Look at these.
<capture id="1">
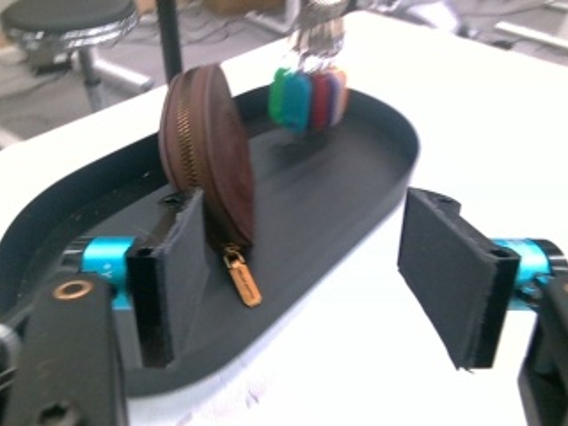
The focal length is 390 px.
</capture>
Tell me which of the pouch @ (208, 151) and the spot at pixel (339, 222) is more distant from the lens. The spot at pixel (339, 222).
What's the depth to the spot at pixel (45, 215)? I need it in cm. ~22.8 cm.
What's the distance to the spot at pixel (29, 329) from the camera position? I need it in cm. ~5.8 cm.
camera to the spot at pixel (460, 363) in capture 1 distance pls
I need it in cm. ~8.1 cm.
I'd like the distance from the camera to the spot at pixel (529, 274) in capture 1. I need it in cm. ~7.8 cm.
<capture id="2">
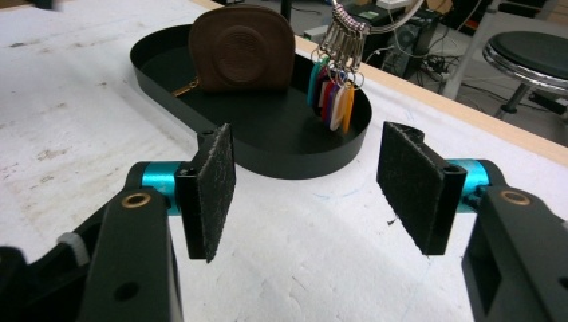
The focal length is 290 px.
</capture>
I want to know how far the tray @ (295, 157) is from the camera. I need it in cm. ~22.6 cm.
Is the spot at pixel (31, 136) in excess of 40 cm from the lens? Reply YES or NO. NO.
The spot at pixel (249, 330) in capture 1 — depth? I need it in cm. ~18.7 cm.
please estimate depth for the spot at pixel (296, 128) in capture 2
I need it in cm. ~29.4 cm.
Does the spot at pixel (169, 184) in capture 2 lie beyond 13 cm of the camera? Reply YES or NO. NO.
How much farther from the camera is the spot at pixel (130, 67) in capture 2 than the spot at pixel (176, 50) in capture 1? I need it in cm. 12.4 cm.
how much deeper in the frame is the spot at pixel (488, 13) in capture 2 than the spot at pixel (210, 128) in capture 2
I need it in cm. ~107.4 cm.
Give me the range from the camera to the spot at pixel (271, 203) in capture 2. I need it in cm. ~22.7 cm.
